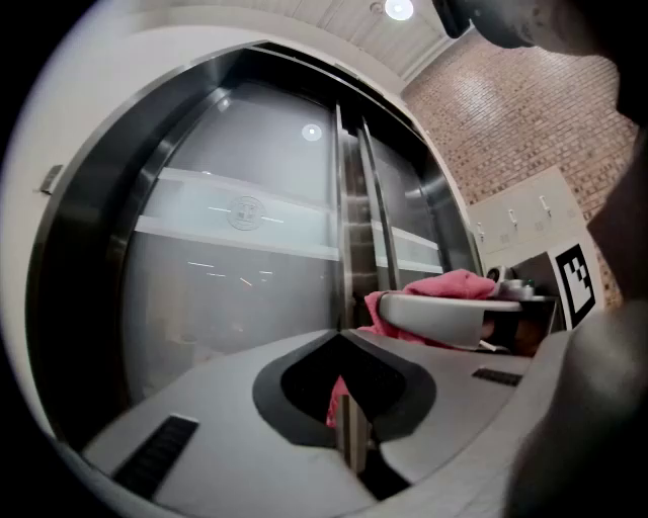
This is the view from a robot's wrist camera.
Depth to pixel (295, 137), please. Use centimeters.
64.1
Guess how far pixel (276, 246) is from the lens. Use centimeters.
48.3
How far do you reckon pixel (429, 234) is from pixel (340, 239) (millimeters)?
734
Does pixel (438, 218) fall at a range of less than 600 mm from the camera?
no
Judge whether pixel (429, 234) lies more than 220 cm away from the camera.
no
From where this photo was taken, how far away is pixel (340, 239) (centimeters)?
58.8
